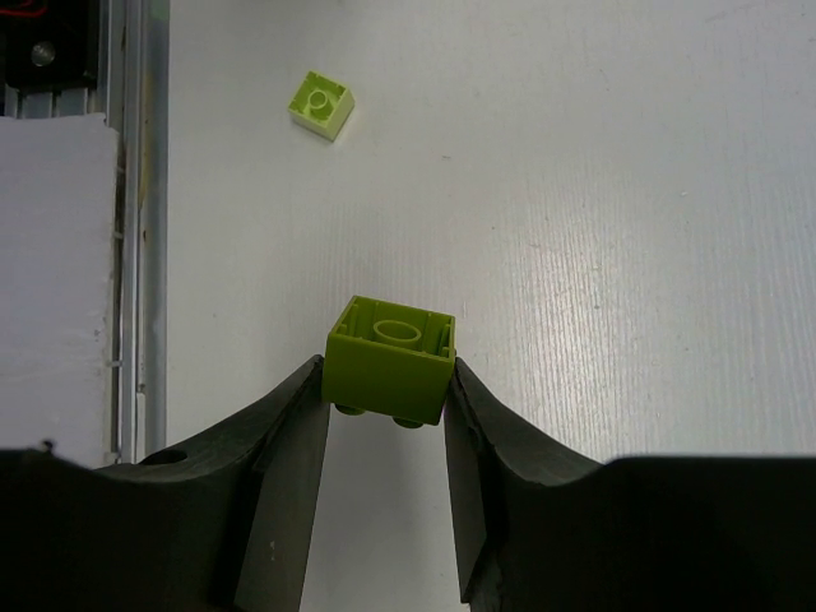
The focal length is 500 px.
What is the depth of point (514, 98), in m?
0.33
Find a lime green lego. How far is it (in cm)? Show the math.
Position in the image: (389, 351)
Opposite edges: (327, 349), (450, 375)
Apparent size = sqrt((450 - 327)**2 + (375 - 349)**2) = 126 px
True size ~ 3.1 cm
Depth = focal length * true size / apparent size = 500 * 3.1 / 126 = 12.3 cm
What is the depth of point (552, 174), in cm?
32.6
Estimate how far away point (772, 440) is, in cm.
29.3
